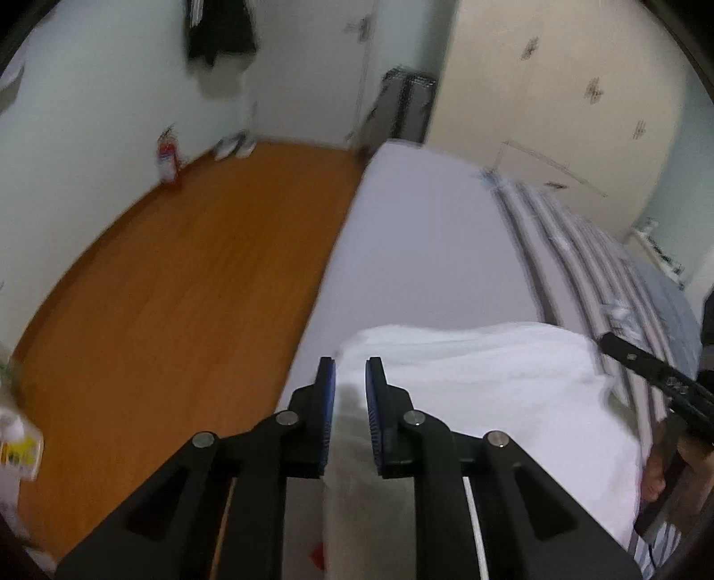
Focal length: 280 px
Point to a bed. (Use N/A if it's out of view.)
(x=423, y=232)
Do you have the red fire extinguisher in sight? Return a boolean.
true
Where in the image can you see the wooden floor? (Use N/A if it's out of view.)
(x=178, y=289)
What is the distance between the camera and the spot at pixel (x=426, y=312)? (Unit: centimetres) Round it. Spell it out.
thirty centimetres
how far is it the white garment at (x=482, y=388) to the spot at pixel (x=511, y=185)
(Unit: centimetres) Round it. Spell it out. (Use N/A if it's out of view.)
seventy centimetres
